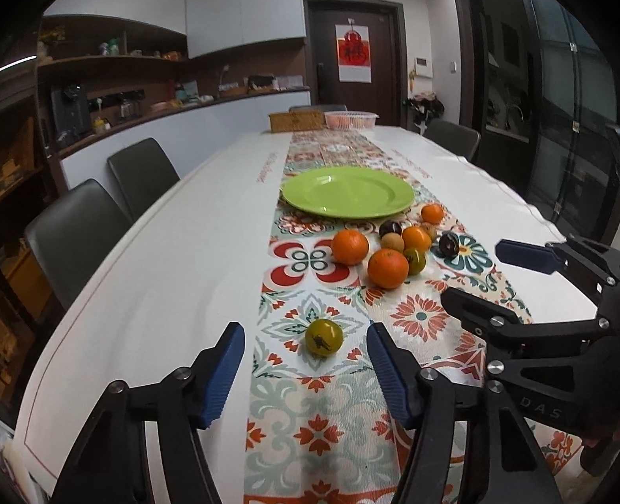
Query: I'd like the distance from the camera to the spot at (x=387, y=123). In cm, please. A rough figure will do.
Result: It's 230 cm away.
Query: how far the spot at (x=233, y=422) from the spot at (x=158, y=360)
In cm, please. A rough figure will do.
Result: About 9 cm, straight-line.
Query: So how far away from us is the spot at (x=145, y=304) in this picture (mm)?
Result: The depth is 228 mm.
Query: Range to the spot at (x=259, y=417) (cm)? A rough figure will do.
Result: Roughly 14 cm from the viewpoint.
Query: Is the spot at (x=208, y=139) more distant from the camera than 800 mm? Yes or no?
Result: yes
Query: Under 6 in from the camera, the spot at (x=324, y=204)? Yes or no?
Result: no
